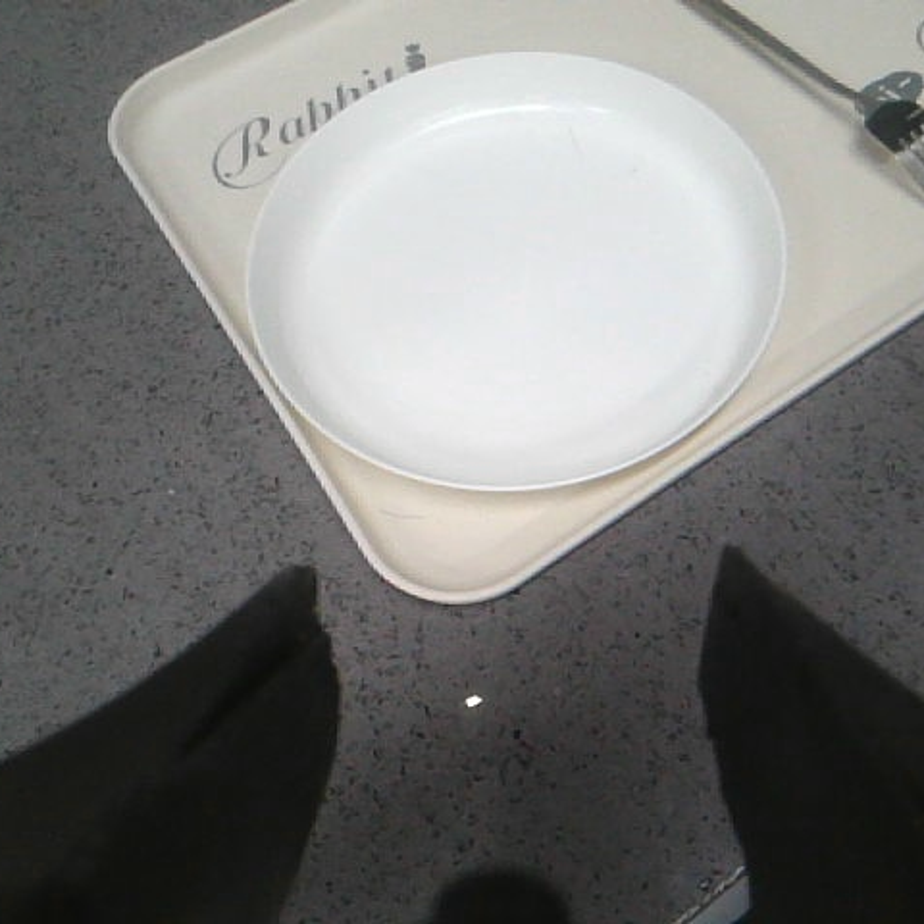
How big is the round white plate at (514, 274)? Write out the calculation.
Actual span ≈ 18.0 cm
Edge pixels: (249, 270), (782, 270)
Apparent span = 782 − 249 = 533 px
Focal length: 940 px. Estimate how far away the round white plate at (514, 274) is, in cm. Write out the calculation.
Distance from the camera = focal length × actual span / apparent span = 940 × 18.0 / 533 = 31.7 cm
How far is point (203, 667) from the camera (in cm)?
8.9
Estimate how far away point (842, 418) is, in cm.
30.3
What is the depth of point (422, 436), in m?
0.307
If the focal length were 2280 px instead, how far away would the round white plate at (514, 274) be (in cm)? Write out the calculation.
Distance from the camera = focal length × actual span / apparent span = 2280 × 18.0 / 533 = 77.0 cm
